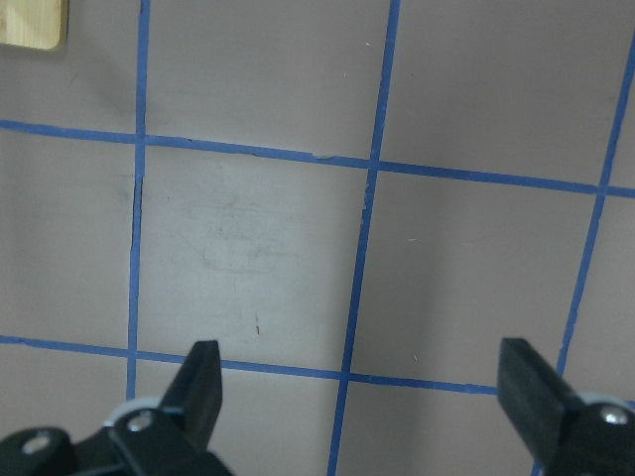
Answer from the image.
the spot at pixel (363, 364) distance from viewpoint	0.519 m
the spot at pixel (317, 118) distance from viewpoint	0.466 m
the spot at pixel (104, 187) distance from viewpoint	0.480 m
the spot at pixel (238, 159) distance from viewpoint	0.474 m
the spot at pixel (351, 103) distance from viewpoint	0.463 m
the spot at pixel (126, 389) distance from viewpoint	0.525 m
